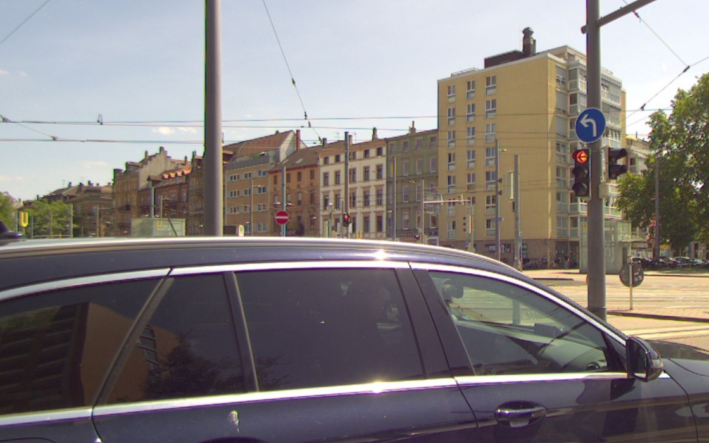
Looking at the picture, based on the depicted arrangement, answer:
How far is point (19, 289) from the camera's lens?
1.71m

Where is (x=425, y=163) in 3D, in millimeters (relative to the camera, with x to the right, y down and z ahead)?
(9237, -7054, 79666)

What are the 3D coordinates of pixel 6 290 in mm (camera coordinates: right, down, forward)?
(-911, 177, 1712)

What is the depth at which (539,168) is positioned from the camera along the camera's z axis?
221 ft

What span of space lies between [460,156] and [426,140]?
624cm

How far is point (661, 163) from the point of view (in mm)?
64388

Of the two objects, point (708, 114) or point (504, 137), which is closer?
point (708, 114)

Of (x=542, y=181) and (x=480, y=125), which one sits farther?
(x=480, y=125)

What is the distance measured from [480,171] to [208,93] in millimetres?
66133

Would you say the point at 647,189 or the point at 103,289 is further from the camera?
the point at 647,189

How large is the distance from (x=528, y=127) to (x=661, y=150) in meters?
14.4

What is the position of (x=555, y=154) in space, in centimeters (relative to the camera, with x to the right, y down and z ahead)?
(2282, -733, 6921)

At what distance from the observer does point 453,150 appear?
7630 centimetres

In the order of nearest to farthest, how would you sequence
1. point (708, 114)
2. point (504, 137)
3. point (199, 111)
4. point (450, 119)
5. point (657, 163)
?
point (199, 111) < point (708, 114) < point (657, 163) < point (504, 137) < point (450, 119)

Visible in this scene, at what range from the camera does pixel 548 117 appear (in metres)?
67.9

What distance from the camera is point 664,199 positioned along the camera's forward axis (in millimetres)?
61511

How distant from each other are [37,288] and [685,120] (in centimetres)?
7796

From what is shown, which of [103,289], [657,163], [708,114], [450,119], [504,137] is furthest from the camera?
[450,119]

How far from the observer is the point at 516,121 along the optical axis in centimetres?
6969

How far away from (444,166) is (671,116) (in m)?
26.2

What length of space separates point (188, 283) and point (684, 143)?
7438 centimetres

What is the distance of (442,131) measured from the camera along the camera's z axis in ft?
255

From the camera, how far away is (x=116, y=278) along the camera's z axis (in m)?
1.80
